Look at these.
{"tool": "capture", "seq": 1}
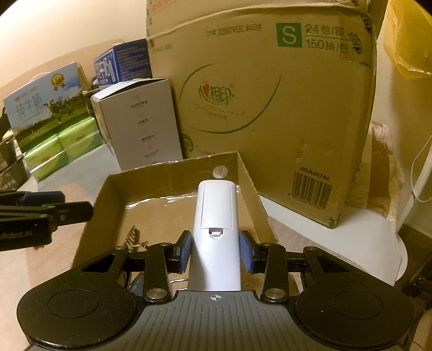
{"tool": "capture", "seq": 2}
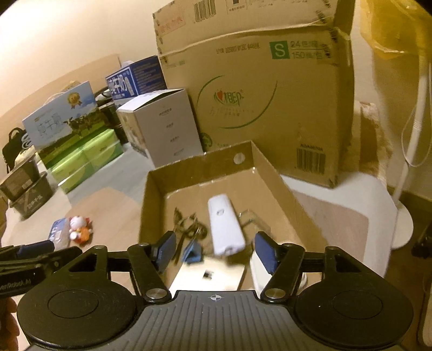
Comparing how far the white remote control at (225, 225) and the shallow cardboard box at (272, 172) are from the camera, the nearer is the white remote control.
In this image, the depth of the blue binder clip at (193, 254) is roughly 10 inches.
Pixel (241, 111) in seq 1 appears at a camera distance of 10 inches.
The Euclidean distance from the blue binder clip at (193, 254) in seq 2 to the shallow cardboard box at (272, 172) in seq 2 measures 7 inches.
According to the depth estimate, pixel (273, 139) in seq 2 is 14 inches from the camera.
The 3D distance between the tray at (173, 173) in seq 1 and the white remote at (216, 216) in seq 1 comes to 7 inches.
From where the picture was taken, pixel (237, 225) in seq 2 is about 10 inches away.
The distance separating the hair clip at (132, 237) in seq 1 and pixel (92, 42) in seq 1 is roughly 72 inches.
